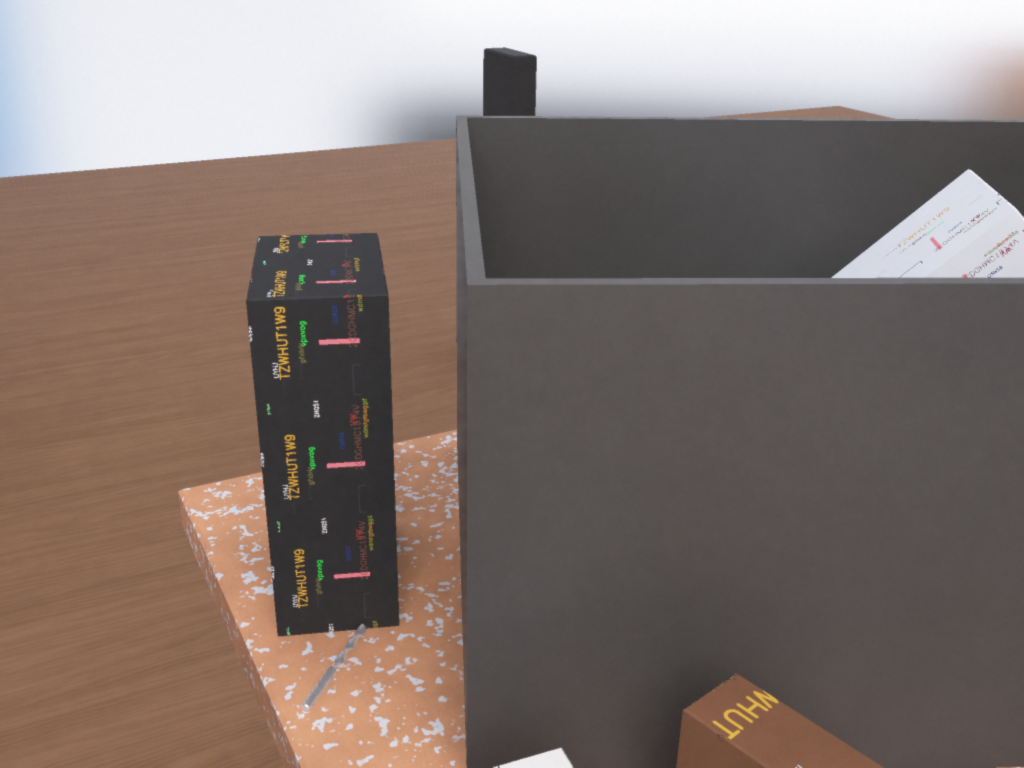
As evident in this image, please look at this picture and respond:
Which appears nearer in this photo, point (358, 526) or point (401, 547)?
point (358, 526)

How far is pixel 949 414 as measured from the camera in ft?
1.216

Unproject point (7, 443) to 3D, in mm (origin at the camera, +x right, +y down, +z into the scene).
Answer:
(-1075, 127, 2205)

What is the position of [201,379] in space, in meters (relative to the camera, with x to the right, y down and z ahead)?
(-0.755, -0.011, 2.517)

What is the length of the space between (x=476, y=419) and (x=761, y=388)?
10.0 centimetres

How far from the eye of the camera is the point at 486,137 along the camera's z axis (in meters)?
0.611

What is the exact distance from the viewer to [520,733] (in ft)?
1.381

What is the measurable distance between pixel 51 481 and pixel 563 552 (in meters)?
1.928

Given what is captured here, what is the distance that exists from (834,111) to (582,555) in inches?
244.78

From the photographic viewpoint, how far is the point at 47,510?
1.967m

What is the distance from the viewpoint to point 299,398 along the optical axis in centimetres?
46.3

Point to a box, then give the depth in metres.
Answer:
(325, 429), 0.472 metres

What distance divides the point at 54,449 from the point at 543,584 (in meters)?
2.044

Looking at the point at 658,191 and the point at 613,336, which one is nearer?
the point at 613,336

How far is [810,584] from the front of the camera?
15.69 inches

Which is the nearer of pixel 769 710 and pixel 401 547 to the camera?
pixel 769 710

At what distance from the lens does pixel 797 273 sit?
0.659 meters

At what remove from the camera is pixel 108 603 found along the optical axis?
1.712m
